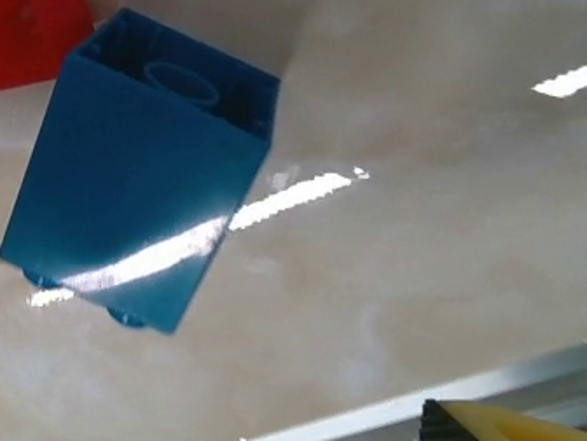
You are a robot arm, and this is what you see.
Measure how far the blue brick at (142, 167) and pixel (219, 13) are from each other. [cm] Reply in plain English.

The distance is about 3.6 cm.

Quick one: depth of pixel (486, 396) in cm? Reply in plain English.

Maybe 16.0 cm.

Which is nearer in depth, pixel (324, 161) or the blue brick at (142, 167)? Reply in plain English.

The blue brick at (142, 167) is closer to the camera.

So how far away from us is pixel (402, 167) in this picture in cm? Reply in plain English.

Close to 13.1 cm.

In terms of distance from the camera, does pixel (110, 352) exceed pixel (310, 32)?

yes

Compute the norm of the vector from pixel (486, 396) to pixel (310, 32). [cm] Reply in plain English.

About 9.0 cm, straight-line.

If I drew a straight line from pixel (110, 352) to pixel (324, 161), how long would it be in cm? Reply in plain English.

approx 6.7 cm

